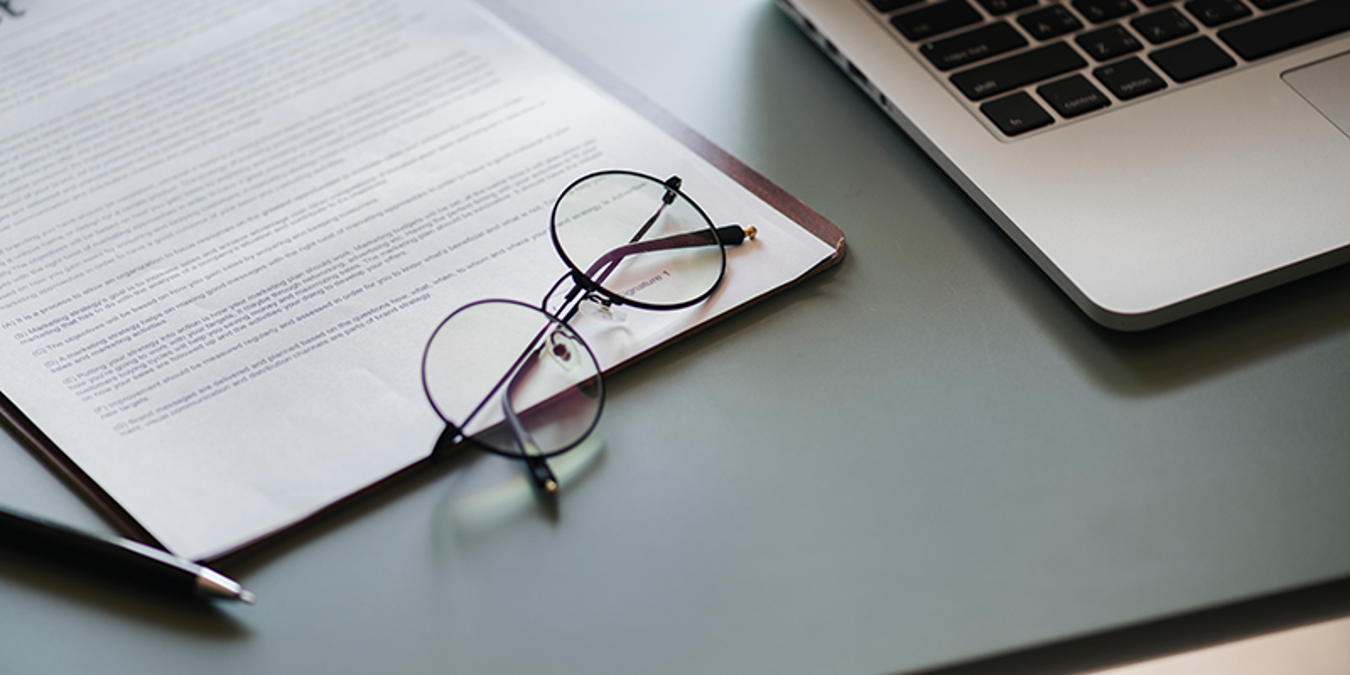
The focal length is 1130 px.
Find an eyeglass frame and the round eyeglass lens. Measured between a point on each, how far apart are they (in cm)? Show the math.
Eyeglass frame: pixel (574, 307), depth ≈ 40.7 cm
Round eyeglass lens: pixel (513, 378), depth ≈ 38.2 cm
Gap across the image ≈ 3.1 cm
Depth gap = 40.7 - 38.2 = 2.5 cm
Total distance = √(gap across the image² + depth gap²) = √(3.1² + 2.5²) = 4.0 cm
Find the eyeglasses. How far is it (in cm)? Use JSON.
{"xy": [540, 346], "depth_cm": 38.8}
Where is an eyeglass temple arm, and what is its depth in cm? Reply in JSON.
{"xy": [665, 245], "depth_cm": 42.4}
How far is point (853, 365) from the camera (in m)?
0.397
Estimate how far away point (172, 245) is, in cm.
43.0
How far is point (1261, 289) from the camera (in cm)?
40.2
